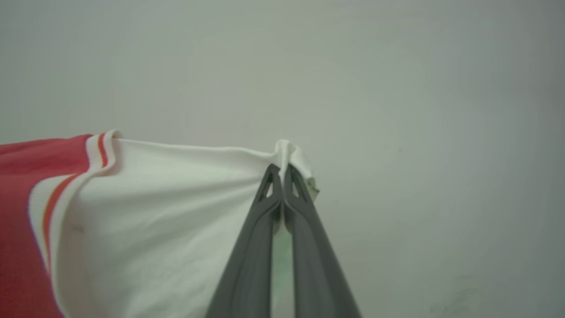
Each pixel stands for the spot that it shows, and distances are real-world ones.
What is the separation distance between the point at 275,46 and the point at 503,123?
41.0cm

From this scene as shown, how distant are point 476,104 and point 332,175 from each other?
0.940 feet

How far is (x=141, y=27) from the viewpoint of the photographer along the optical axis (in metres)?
0.34

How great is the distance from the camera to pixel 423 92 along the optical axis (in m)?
0.34

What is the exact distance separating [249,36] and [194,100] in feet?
0.44

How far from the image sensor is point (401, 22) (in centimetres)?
34.2

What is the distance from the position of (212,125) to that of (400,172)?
0.879 ft

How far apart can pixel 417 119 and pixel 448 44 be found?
15.3cm

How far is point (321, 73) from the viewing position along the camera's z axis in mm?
320

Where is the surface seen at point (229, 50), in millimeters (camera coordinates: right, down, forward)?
(-80, -163, 324)

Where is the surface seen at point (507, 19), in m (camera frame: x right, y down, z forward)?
(0.388, -0.237, 0.341)

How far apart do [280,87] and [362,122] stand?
0.12 meters

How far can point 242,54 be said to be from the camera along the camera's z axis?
12.62 inches

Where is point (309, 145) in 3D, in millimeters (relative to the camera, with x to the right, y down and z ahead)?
(37, -16, 287)

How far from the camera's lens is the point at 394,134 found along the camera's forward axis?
0.994 ft

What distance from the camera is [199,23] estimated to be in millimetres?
345

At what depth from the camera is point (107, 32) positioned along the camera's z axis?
342 millimetres

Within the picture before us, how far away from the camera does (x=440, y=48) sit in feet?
1.13
